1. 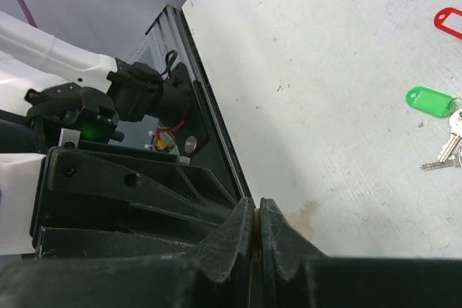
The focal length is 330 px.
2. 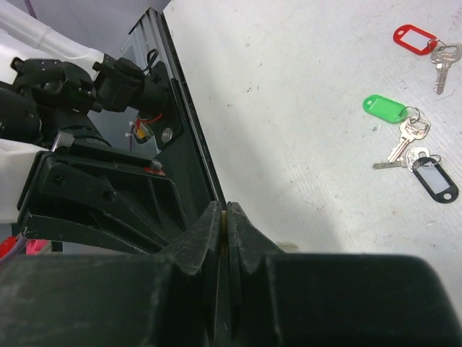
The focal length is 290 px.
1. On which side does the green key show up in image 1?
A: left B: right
B
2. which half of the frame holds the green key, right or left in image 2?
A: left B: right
B
